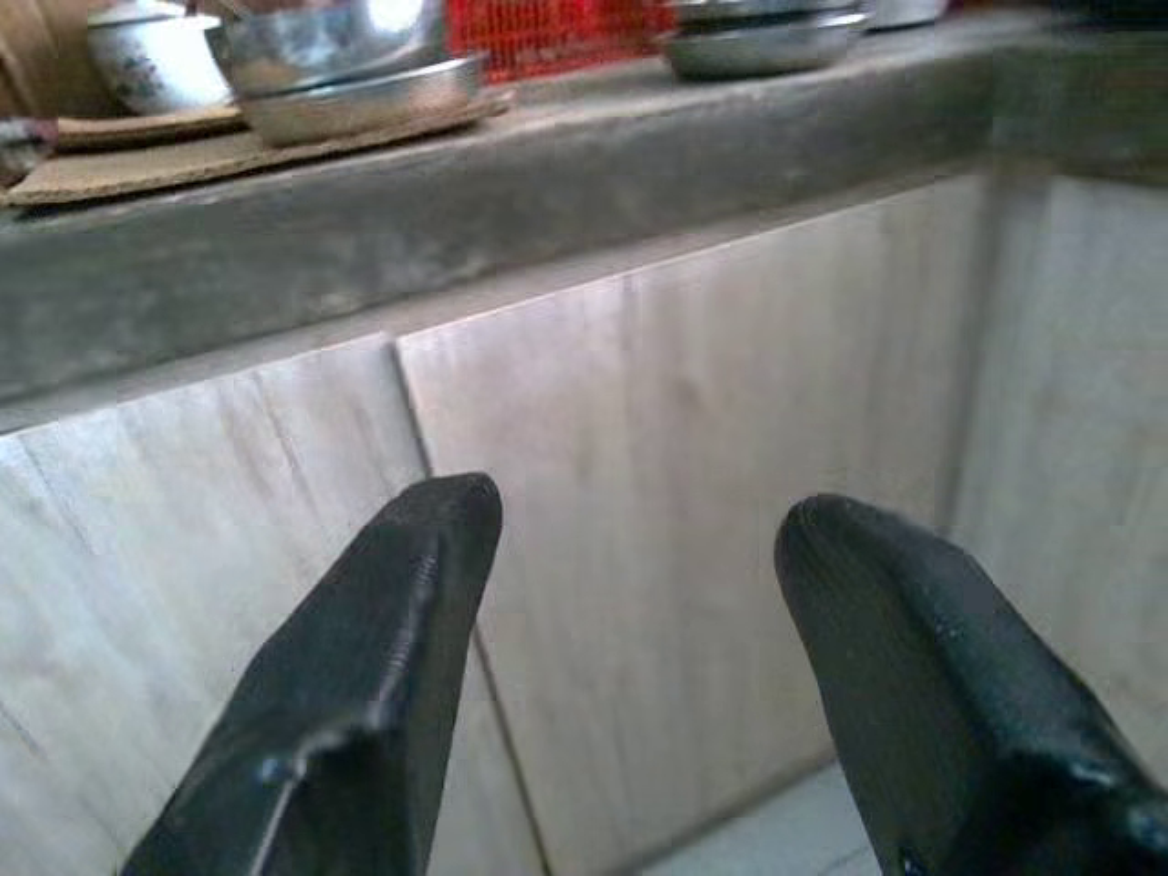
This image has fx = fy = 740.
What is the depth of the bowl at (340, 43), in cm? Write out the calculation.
Actual size ≈ 13.1 cm
Edge pixels: (217, 62), (444, 28)
Size in pixels = √((444 - 217)² + (62 - 28)²) = 230 px
Distance = focal length × actual size / size in pixels = 740 × 13.1 / 230 = 42.1 cm
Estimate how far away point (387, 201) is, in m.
0.399
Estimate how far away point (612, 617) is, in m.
0.613
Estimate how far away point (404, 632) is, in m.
0.064
